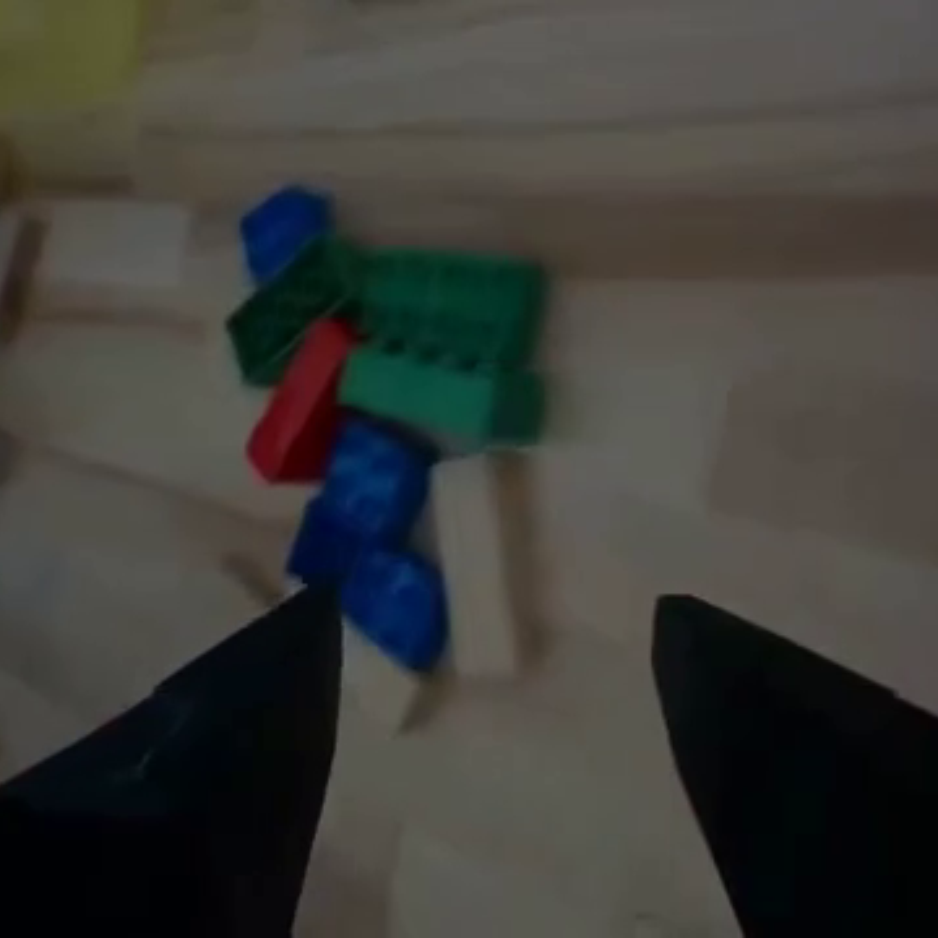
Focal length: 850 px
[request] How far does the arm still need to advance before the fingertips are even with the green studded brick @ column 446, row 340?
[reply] 7.3 inches.
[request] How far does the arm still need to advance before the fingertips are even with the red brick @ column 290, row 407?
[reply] 8.1 inches.
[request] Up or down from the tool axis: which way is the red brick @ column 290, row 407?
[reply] Down.
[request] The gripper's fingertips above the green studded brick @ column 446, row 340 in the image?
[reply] No.
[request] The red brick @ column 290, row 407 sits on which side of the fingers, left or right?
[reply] Left.
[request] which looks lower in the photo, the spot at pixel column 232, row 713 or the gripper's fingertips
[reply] The spot at pixel column 232, row 713.
